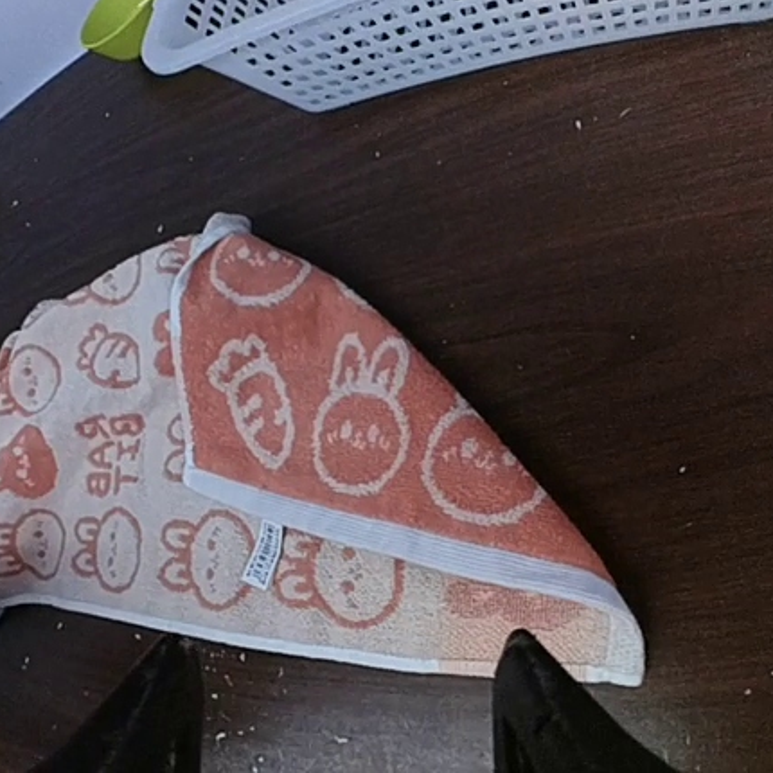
- aligned with the towel near [231, 462] within 4 centimeters?
(A) No
(B) Yes
- (A)
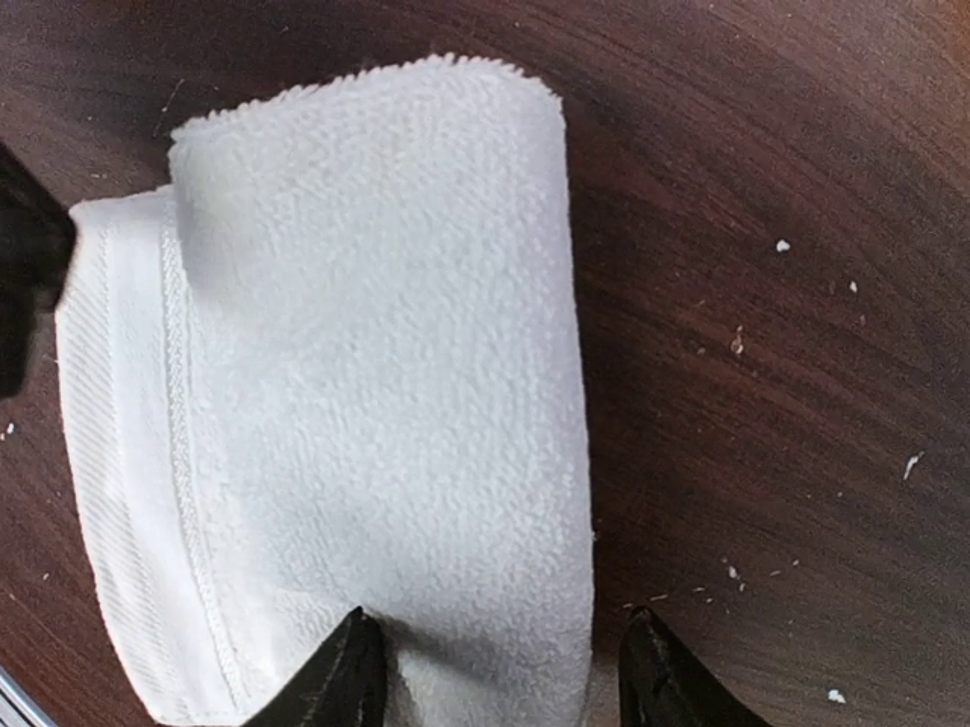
- aligned with the towel near [319, 341] within 3 centimeters?
(A) Yes
(B) No
- (B)
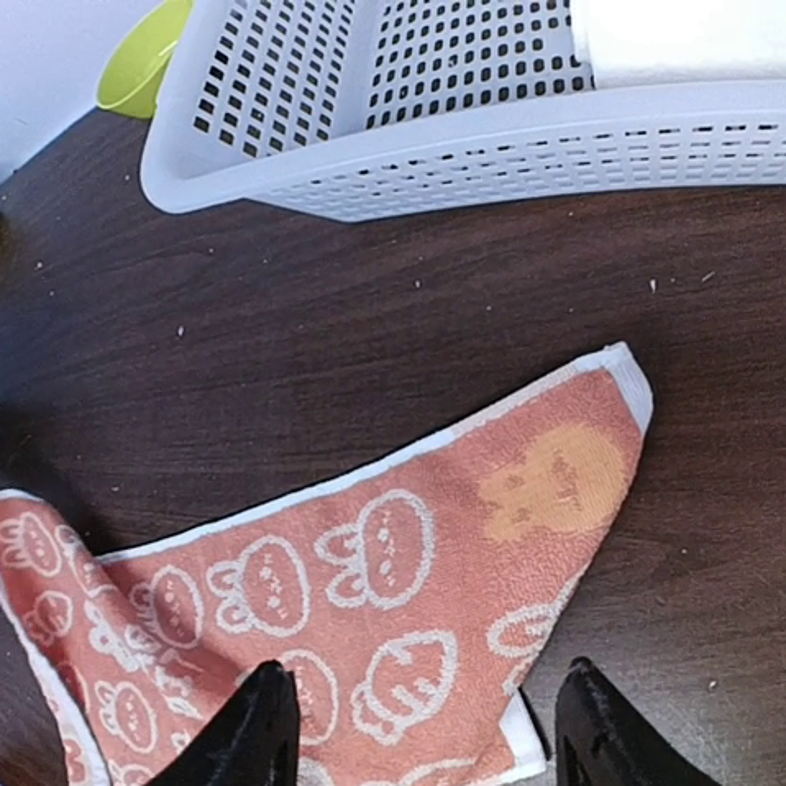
- aligned with the towel near [409, 583] within 3.3 centimeters?
(A) No
(B) Yes
- (A)
